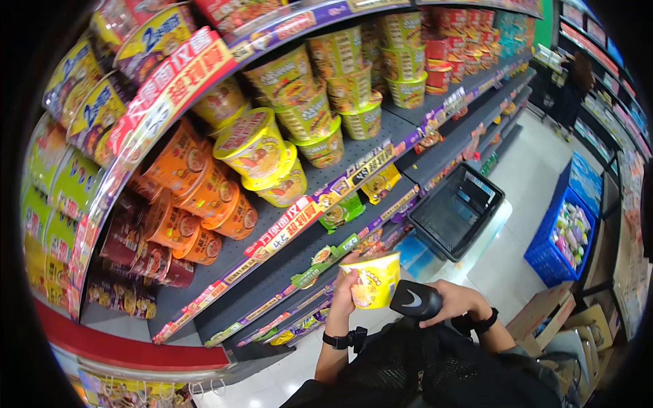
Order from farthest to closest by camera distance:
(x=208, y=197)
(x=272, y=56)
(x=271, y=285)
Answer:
(x=271, y=285)
(x=208, y=197)
(x=272, y=56)

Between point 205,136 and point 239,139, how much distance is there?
7.47 inches

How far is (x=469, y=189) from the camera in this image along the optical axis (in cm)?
101.4

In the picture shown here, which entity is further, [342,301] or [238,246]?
[238,246]

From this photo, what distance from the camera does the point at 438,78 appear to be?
517 mm

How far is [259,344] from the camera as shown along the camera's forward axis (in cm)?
104.3

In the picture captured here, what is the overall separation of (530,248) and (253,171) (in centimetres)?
190.8

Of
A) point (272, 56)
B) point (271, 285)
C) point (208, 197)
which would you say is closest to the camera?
point (272, 56)

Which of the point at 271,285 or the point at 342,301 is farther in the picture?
the point at 271,285

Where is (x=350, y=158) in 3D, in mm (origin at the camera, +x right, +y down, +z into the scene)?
(29, -136, 531)

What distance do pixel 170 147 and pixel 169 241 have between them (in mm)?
236

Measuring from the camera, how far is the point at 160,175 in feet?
0.877

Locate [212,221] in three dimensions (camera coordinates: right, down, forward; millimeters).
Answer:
(-290, 25, 415)

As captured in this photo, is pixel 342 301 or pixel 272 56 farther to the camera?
pixel 342 301

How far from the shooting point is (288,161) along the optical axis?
1.412ft

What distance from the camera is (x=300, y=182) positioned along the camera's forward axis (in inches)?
18.83

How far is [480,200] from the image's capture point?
0.970 m

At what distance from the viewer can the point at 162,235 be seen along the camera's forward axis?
333mm

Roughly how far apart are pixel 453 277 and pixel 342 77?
101.5 cm

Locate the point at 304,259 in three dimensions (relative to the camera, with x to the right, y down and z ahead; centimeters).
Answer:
(-12.6, 17.6, 72.7)

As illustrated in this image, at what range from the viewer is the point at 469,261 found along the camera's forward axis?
0.981 metres

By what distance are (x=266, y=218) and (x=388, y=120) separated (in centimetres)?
44.5

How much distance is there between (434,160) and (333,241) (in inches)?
21.68
